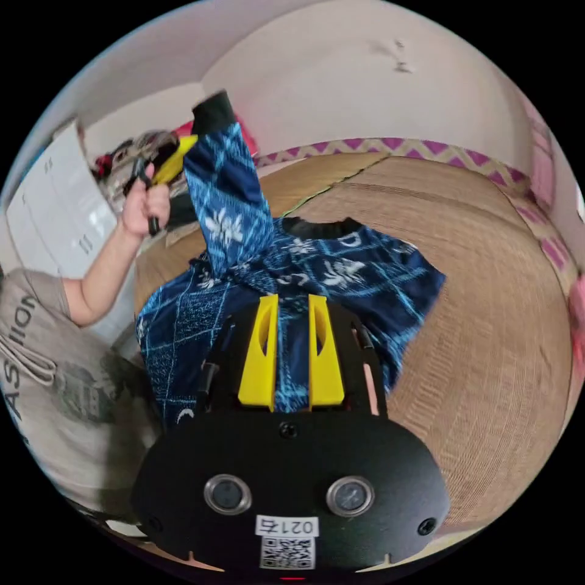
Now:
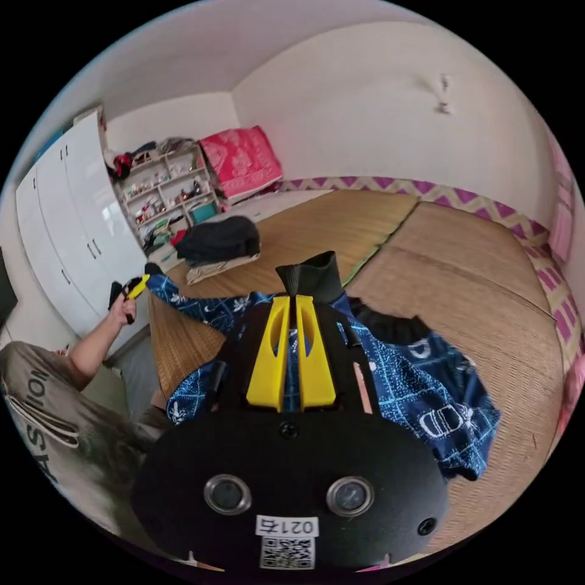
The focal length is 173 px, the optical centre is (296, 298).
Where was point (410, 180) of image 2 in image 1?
[379, 138]
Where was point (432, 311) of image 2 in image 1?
[374, 219]
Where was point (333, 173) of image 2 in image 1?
[305, 142]
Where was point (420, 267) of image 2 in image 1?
[369, 194]
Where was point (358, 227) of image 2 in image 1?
[317, 177]
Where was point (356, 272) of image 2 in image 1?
[302, 203]
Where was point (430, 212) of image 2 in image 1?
[400, 163]
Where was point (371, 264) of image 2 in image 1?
[320, 198]
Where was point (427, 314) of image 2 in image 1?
[368, 221]
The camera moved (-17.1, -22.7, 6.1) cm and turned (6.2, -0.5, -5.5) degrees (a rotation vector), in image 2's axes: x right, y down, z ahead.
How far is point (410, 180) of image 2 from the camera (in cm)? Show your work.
Same point in image 1: (379, 138)
Lens distortion: too large to triangulate
Estimated depth ≈ 141.2 cm
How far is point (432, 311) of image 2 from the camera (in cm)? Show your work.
Same point in image 1: (374, 219)
Lens distortion: too large to triangulate
Estimated depth ≈ 47.9 cm
